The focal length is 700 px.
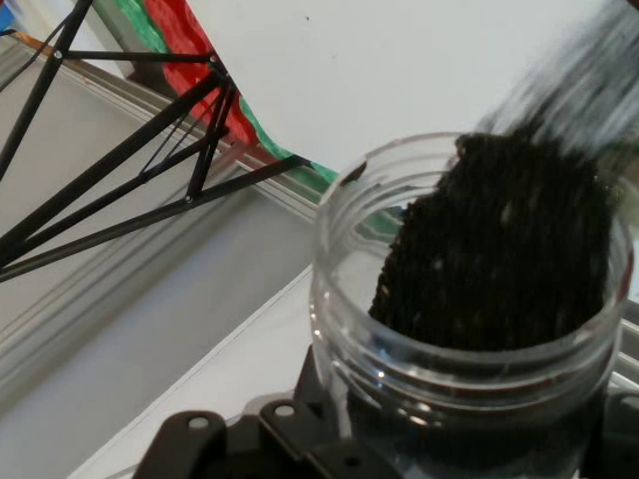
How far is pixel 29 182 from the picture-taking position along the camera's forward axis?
1.594m

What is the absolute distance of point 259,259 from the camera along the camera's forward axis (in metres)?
1.044

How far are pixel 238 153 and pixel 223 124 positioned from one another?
0.231 m

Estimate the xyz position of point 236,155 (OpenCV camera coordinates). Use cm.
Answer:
(-13.7, -13.9, 116.1)

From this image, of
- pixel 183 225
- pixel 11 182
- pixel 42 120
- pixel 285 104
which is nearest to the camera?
pixel 285 104

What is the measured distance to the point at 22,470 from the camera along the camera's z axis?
90.2 cm

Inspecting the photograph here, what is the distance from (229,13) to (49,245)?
0.546m

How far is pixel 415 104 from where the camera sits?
52.0 centimetres

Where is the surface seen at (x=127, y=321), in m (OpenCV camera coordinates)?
(-0.287, 0.122, 1.048)

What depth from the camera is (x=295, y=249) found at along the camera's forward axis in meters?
1.028

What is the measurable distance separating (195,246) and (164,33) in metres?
0.330

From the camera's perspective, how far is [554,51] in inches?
14.53

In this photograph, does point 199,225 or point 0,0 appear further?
point 0,0

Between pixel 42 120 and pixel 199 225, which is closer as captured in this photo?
pixel 199 225

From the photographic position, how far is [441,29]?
432 mm

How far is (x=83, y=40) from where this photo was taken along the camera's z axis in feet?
4.523

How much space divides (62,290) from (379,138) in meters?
0.685
